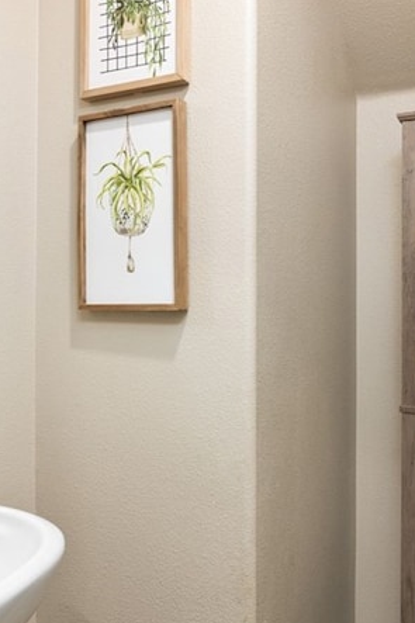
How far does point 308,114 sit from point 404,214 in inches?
15.8

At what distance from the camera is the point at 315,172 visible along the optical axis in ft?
5.43

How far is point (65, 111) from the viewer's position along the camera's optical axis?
148 centimetres

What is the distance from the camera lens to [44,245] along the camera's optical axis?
1522 mm

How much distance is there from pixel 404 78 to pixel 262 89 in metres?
0.91

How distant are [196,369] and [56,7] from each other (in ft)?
2.99

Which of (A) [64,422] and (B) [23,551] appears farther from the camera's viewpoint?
(A) [64,422]

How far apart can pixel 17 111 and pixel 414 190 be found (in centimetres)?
105

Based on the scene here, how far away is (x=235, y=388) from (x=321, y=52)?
0.99 metres

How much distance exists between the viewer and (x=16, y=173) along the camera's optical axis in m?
1.47

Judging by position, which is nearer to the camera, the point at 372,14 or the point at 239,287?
the point at 239,287

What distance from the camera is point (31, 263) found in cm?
152

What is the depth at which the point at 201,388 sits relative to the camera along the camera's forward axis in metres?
1.31

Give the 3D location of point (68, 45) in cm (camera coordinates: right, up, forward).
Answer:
(-32, 62, 148)

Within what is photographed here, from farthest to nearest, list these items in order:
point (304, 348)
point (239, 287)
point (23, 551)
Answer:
point (304, 348) > point (239, 287) > point (23, 551)

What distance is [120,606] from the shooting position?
1.42 m

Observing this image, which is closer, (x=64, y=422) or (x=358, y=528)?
(x=64, y=422)

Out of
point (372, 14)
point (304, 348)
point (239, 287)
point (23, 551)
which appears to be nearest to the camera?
point (23, 551)

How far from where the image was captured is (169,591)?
1359mm

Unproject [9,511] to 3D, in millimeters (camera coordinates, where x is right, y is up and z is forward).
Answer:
(-339, -343, 1106)

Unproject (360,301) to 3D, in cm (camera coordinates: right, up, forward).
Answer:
(52, 3, 212)

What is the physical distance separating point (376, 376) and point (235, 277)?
1009 millimetres

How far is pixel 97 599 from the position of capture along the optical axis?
145 centimetres
